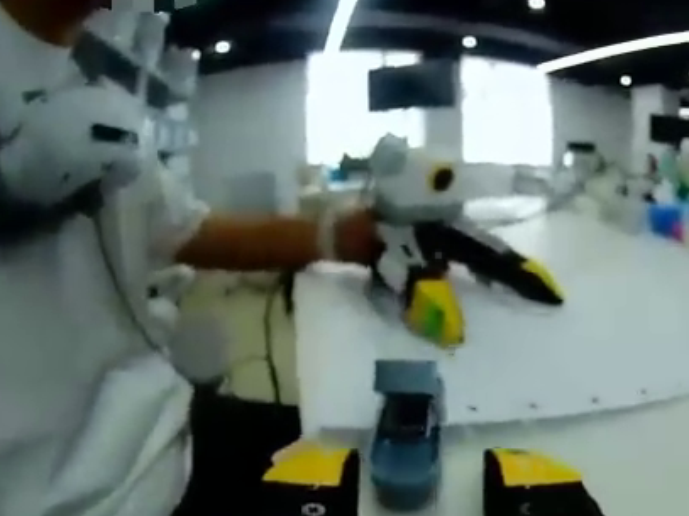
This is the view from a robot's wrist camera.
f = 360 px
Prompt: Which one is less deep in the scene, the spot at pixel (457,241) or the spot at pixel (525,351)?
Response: the spot at pixel (525,351)

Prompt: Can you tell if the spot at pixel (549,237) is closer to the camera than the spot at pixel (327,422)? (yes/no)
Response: no

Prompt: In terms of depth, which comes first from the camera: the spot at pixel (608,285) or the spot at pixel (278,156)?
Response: the spot at pixel (608,285)

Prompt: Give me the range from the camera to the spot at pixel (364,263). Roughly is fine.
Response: 0.38 meters

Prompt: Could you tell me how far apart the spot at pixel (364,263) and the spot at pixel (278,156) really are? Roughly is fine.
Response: 4.31 meters

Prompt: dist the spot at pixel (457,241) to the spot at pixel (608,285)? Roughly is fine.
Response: 0.16 meters

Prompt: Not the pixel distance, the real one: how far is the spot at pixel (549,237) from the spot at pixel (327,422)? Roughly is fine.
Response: 0.49 meters

